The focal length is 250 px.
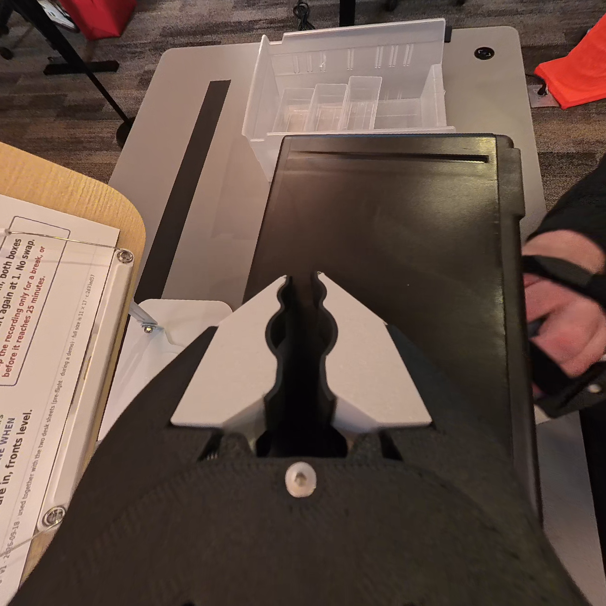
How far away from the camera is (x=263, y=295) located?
112mm

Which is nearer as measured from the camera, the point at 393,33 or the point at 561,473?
the point at 561,473

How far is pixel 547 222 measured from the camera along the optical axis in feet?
0.909

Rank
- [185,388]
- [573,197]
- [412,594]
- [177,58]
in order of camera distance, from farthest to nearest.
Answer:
[177,58]
[573,197]
[185,388]
[412,594]

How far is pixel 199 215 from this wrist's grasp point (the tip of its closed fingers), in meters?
0.374

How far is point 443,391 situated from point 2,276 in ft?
0.944

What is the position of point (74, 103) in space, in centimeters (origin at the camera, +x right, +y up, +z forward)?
(-151.5, 132.1, 168.5)

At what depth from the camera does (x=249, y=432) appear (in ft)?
0.227

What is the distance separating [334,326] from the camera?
95 millimetres

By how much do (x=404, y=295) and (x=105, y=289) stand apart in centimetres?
24.0

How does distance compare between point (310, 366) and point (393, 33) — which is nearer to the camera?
point (310, 366)

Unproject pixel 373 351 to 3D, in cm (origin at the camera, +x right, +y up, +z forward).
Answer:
(2.3, -1.6, 8.4)

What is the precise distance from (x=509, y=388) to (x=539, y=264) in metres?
0.131

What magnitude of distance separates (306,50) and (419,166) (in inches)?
16.45

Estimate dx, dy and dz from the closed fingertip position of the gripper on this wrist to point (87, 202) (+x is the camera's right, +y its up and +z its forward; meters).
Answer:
(-0.196, 0.076, 0.080)

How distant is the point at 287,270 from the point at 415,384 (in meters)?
0.106

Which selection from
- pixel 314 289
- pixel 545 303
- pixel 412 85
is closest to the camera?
pixel 314 289

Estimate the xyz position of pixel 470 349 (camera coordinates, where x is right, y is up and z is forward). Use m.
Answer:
(0.087, -0.024, 0.132)

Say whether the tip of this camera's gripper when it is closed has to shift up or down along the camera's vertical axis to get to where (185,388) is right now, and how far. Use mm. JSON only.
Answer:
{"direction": "down", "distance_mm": 39}

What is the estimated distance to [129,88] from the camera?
5.448 feet

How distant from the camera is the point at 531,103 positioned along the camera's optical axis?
1259mm

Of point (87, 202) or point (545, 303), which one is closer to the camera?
point (545, 303)

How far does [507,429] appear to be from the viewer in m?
0.120

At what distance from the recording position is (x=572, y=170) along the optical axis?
1.132 m

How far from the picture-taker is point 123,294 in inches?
8.63

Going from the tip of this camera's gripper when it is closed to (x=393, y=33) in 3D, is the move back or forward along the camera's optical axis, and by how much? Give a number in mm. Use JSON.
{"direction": "forward", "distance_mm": 238}

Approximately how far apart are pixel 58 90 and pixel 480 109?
2628mm
